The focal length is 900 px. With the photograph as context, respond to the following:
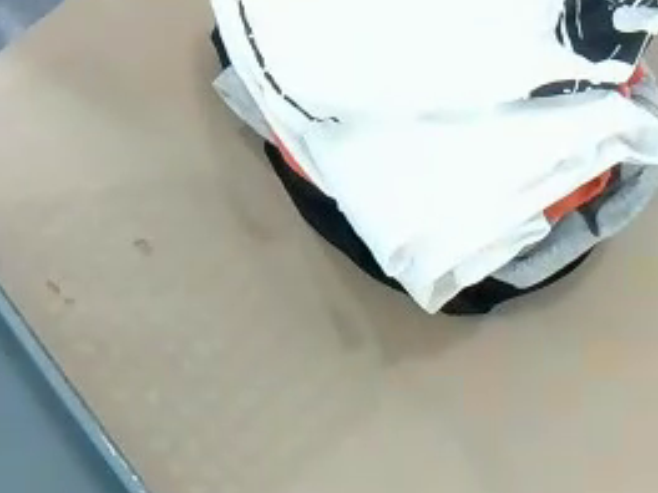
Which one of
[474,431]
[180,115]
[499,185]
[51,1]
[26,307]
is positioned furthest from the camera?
[51,1]

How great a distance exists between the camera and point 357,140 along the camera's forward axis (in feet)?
1.306

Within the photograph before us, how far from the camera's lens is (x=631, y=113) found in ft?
1.218

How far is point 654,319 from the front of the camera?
49.2 cm

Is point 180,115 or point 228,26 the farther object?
point 180,115

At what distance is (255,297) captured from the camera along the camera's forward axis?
0.505 m

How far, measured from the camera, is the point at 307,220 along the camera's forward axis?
20.13 inches

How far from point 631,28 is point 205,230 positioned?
26.8 centimetres

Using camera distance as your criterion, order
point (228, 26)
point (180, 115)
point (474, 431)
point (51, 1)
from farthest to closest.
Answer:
1. point (51, 1)
2. point (180, 115)
3. point (474, 431)
4. point (228, 26)

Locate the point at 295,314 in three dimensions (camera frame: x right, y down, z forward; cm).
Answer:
(-1.8, 3.8, 50.0)

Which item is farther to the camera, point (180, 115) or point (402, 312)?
point (180, 115)

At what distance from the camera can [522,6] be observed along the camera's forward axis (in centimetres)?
38.3

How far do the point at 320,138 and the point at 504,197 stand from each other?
0.089 metres

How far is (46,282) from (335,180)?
0.672ft

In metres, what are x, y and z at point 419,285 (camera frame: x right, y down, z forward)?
(0.040, 0.017, 0.391)

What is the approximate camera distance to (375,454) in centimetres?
46.7

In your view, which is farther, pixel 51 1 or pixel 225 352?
pixel 51 1

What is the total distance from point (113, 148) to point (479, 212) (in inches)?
10.40

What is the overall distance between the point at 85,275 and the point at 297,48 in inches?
7.97

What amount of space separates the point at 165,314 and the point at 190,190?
79 mm

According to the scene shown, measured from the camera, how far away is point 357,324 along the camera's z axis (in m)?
0.497

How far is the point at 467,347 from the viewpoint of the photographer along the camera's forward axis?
49.0cm

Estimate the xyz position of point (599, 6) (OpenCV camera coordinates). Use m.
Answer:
(0.121, -0.105, 0.377)
